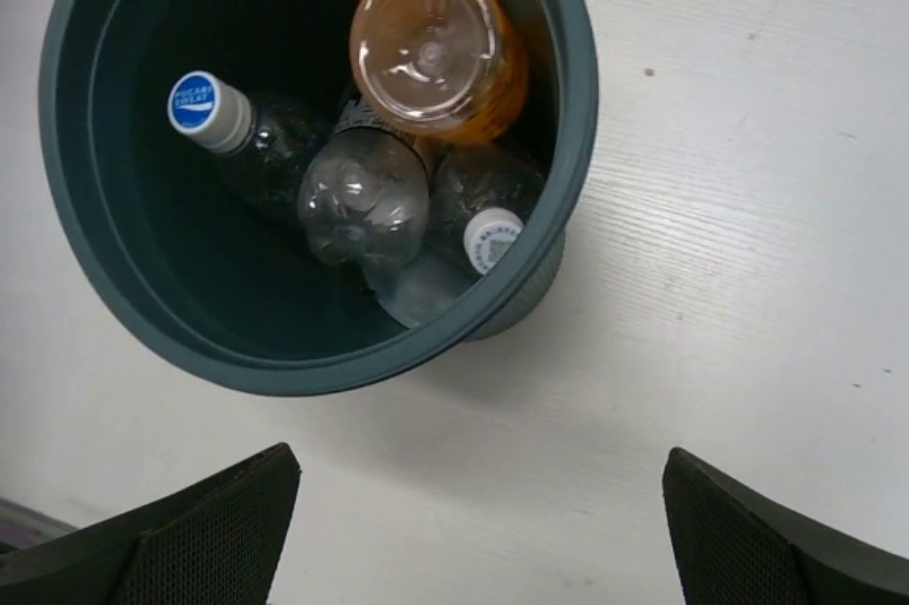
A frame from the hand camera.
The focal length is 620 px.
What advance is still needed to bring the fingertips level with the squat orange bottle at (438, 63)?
Still 17.2 centimetres.
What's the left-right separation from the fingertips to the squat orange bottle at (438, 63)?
That's 2.1 centimetres to the left.
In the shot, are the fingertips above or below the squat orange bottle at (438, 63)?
In the shot, the fingertips are below the squat orange bottle at (438, 63).
